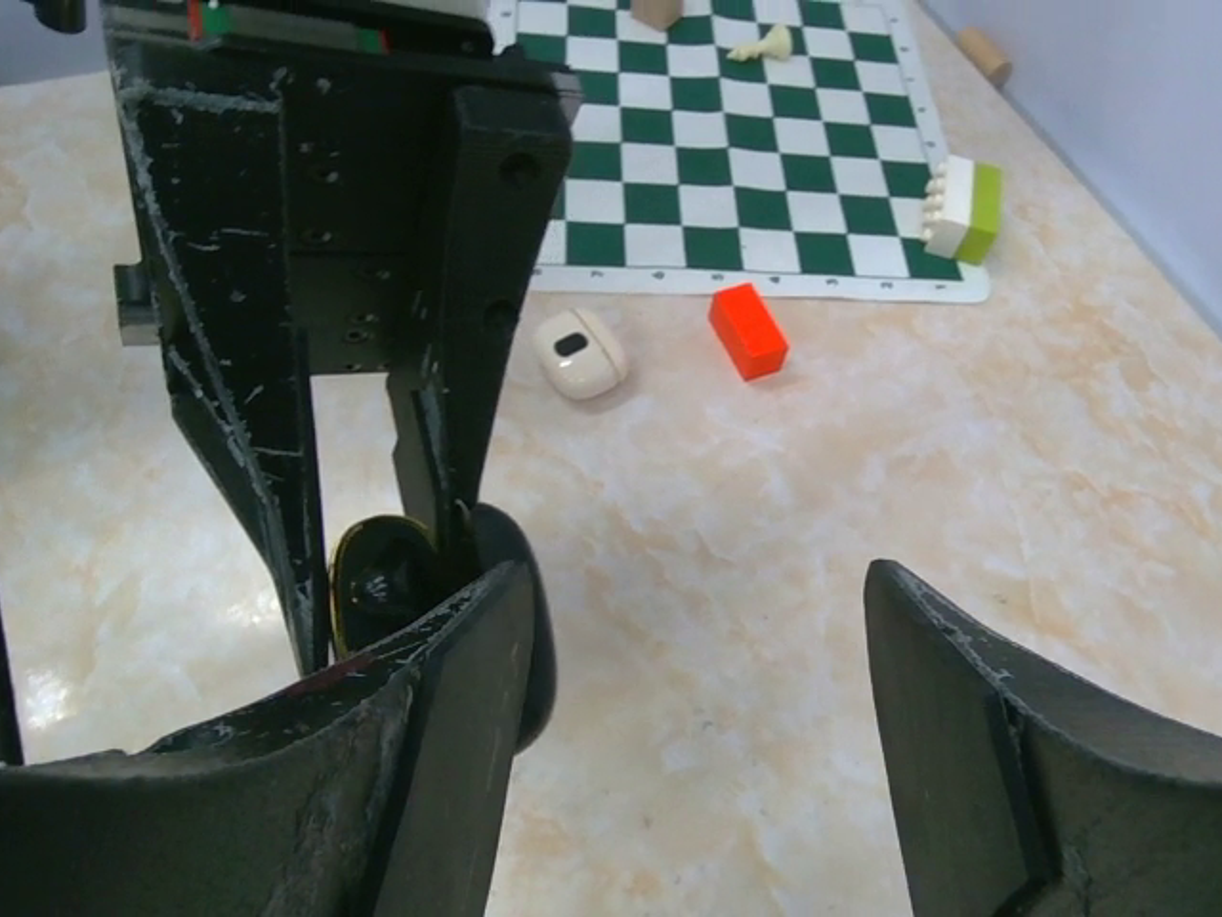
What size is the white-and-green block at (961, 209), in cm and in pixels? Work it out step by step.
Physical size ≈ 6.7 cm
Edge pixels: (954, 258), (970, 161)
Size in the image = √((970 - 954)² + (258 - 161)²) = 98 px
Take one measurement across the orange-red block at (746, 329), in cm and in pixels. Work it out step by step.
Physical size ≈ 5.5 cm
Edge pixels: (723, 290), (771, 371)
Size in the image = √((771 - 723)² + (371 - 290)²) = 94 px
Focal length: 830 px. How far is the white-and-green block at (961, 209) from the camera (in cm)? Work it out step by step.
Depth = focal length · physical size / size in the image = 830 · 6.7 / 98 = 56.7 cm
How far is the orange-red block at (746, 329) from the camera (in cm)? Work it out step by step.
Depth = focal length · physical size / size in the image = 830 · 5.5 / 94 = 48.6 cm
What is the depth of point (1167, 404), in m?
0.528
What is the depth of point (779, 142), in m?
0.589
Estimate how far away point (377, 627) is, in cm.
16.0
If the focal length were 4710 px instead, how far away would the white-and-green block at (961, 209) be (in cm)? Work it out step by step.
Depth = focal length · physical size / size in the image = 4710 · 6.7 / 98 = 322.0 cm
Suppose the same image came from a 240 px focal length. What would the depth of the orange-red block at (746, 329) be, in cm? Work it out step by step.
Depth = focal length · physical size / size in the image = 240 · 5.5 / 94 = 14.0 cm
